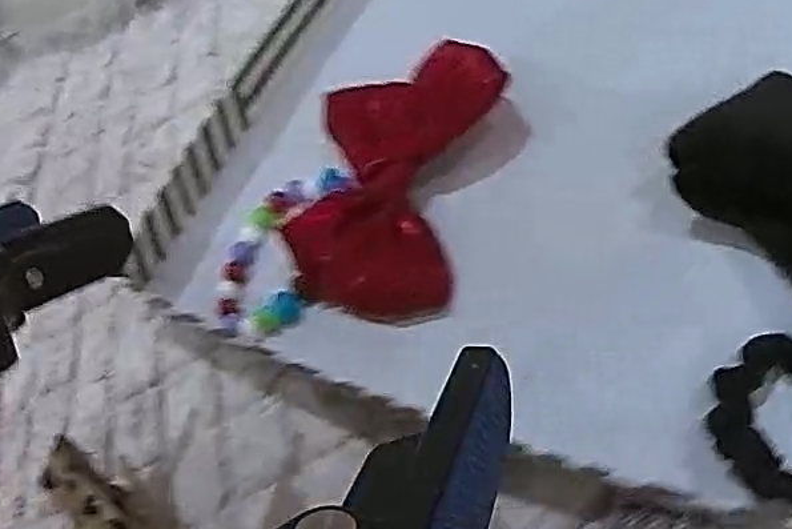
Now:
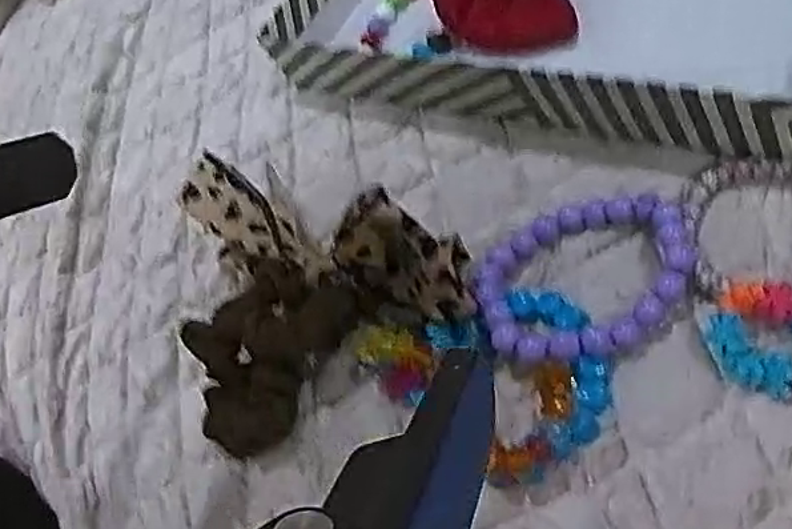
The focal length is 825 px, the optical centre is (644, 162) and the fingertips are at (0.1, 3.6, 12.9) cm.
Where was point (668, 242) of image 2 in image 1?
out of view
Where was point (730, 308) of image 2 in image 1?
out of view
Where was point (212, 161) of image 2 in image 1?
[68, 445]
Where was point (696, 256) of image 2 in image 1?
out of view
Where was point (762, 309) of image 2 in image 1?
out of view
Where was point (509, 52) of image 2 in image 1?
[375, 318]
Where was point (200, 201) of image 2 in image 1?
[58, 490]
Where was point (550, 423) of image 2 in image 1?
out of view
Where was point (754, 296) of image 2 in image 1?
out of view
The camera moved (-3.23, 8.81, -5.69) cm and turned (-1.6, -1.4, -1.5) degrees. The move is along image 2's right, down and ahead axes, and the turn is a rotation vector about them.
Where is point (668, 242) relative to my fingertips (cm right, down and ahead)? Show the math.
In image 1: out of view, so can't triangulate
Estimated depth ~ 24.7 cm
Right of the camera = (x - centre x) * depth / focal length = (668 - 644) * 24.7 / 825 = 0.7 cm
Down from the camera = (y - centre y) * depth / focal length = (242 - 162) * 24.7 / 825 = 2.4 cm
Offset = (right, down, depth) - fingertips = (0.7, 2.4, 24.7) - (0.1, 3.6, 12.9) = (0.6, -1.2, 11.8) cm
If I closed now, would that point be between the fingertips? no
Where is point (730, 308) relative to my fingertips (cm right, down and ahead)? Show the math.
In image 1: out of view, so can't triangulate
Estimated depth ~ 22.2 cm
Right of the camera = (x - centre x) * depth / focal length = (730 - 644) * 22.2 / 825 = 2.3 cm
Down from the camera = (y - centre y) * depth / focal length = (308 - 162) * 22.2 / 825 = 3.9 cm
Offset = (right, down, depth) - fingertips = (2.3, 3.9, 22.2) - (0.1, 3.6, 12.9) = (2.2, 0.3, 9.3) cm
If I closed now, would that point be between the fingertips? no
